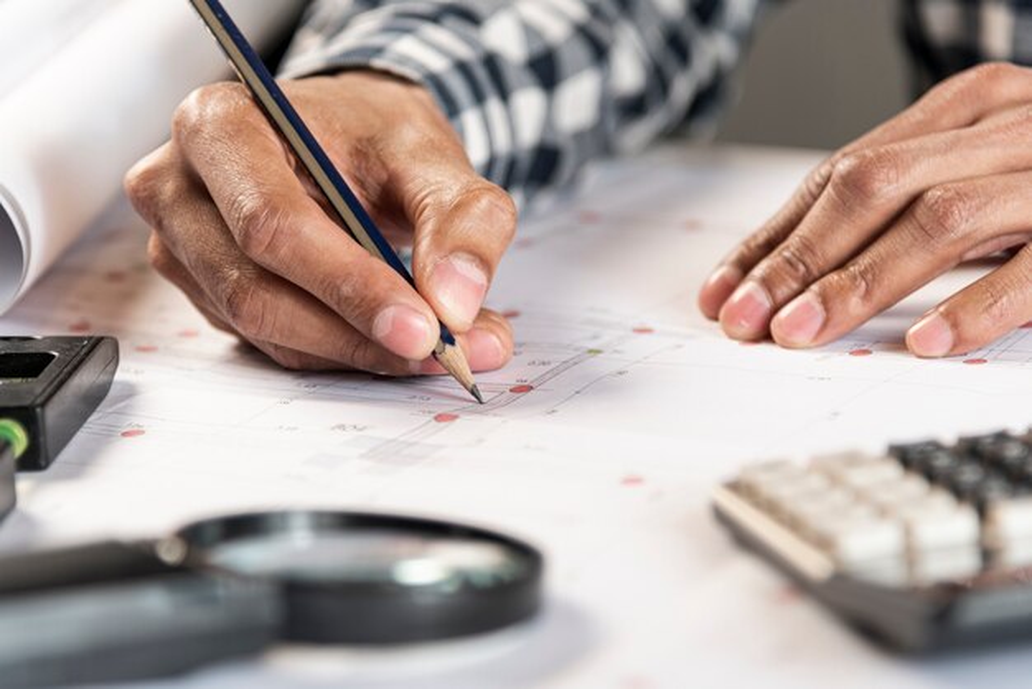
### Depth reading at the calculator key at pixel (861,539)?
About 44.1 centimetres

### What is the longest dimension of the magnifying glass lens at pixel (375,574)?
About 7.5 centimetres

